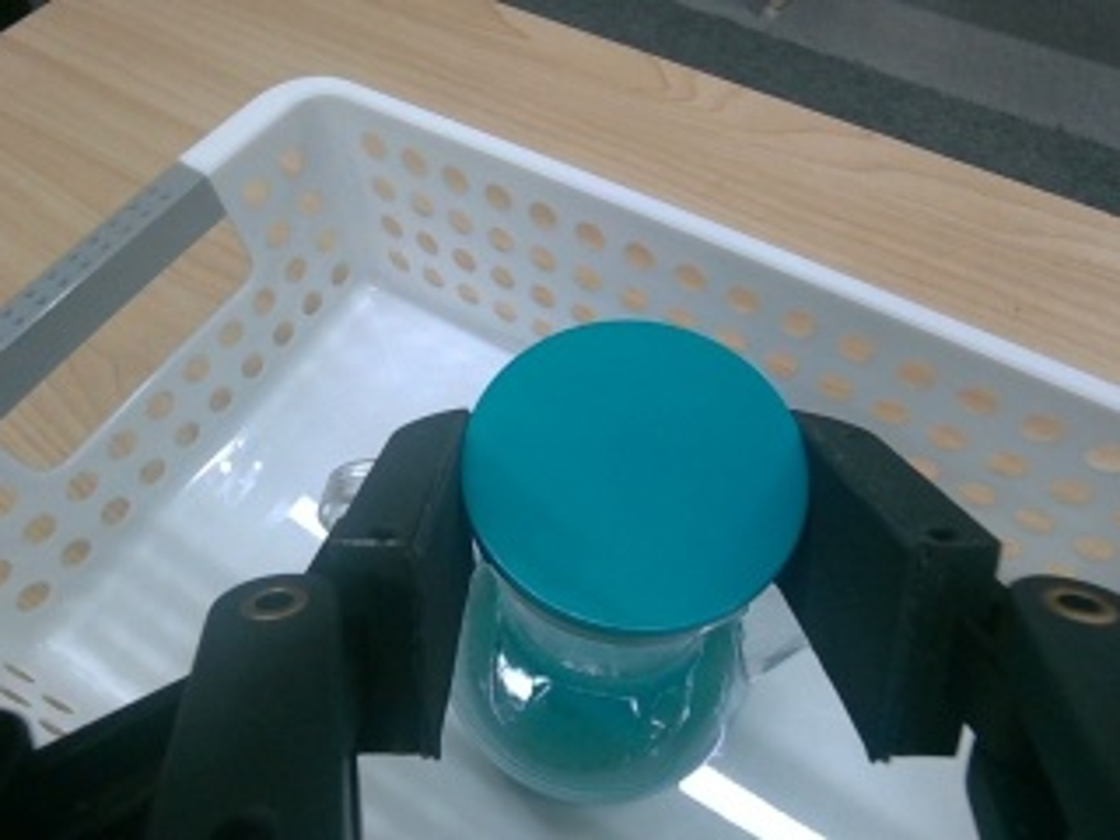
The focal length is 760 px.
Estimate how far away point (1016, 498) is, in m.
0.18
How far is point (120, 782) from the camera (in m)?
0.06
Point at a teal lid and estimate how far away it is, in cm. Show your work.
Position in the image: (635, 463)
Endpoints: (463, 477), (806, 477)
Apparent size = 806 - 463 = 343 px
Physical size ≈ 3.9 cm
Depth = focal length · physical size / apparent size = 760 · 3.9 / 343 = 8.6 cm
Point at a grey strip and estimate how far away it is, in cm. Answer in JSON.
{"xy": [33, 334], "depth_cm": 17.0}
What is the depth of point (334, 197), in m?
0.23
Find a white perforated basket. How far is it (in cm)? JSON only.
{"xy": [22, 586], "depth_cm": 19.2}
